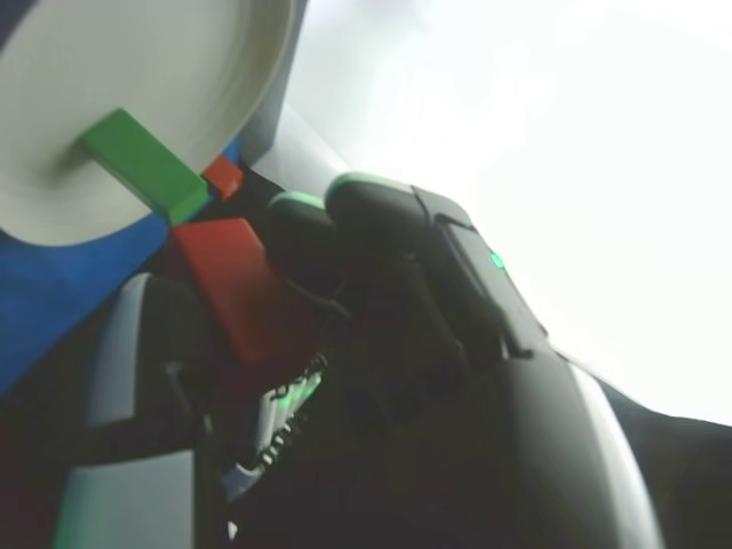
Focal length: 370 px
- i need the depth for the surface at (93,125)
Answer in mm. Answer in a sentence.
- That's 202 mm.
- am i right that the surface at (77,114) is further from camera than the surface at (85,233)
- No
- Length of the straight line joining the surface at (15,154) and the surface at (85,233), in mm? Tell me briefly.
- About 69 mm, straight-line.
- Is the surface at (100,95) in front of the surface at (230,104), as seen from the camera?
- Yes
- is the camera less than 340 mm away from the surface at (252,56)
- Yes
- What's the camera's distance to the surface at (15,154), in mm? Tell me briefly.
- 165 mm, roughly.
